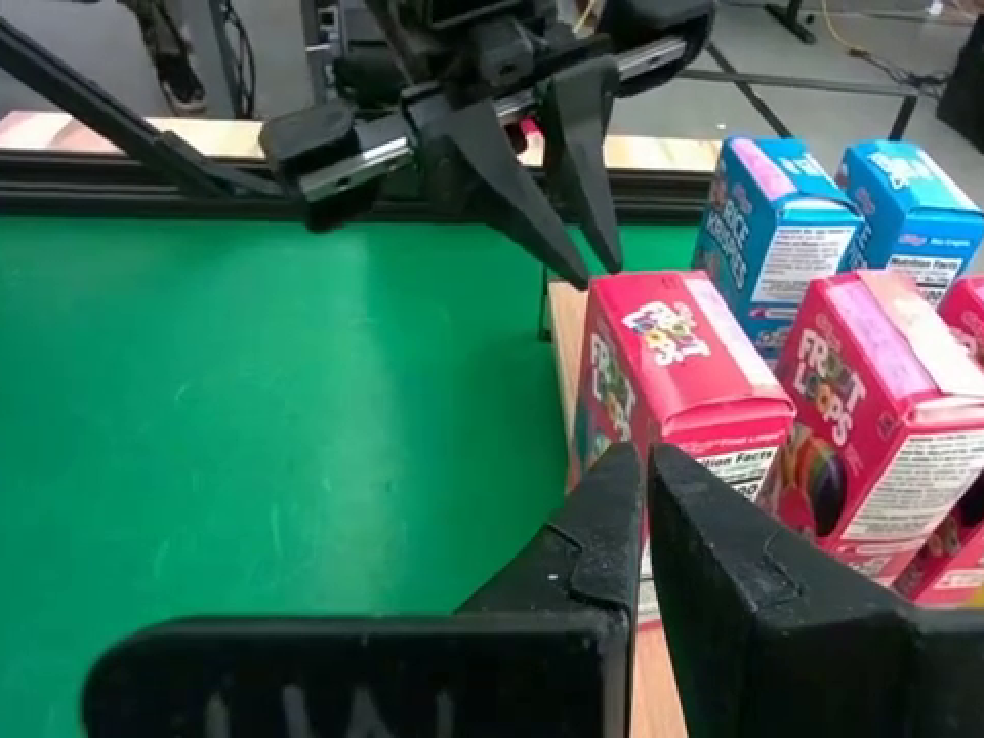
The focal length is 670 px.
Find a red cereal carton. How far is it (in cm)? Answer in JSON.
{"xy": [909, 421], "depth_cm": 19.3}
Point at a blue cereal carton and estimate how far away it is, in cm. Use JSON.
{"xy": [782, 224], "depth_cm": 27.8}
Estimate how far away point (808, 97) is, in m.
3.282
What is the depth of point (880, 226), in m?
0.309
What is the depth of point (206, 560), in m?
0.310
